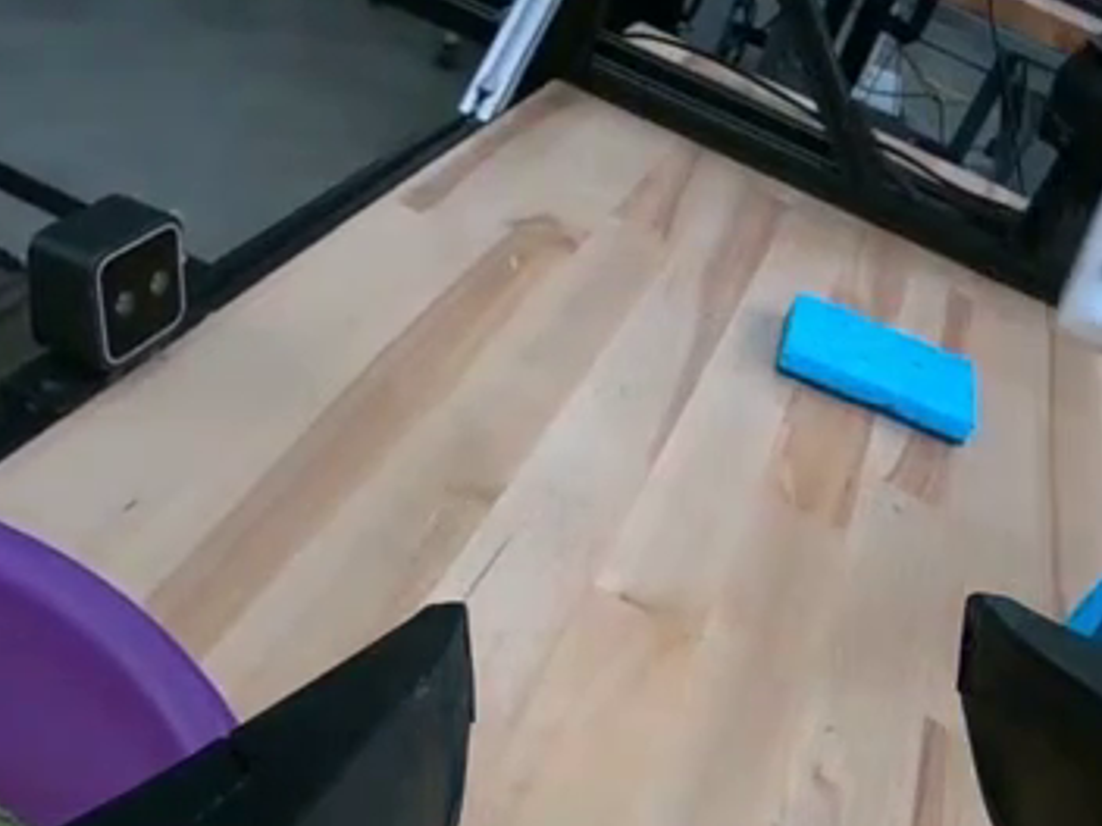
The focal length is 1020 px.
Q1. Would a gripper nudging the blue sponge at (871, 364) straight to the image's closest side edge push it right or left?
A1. right

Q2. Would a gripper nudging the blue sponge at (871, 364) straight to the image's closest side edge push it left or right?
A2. right

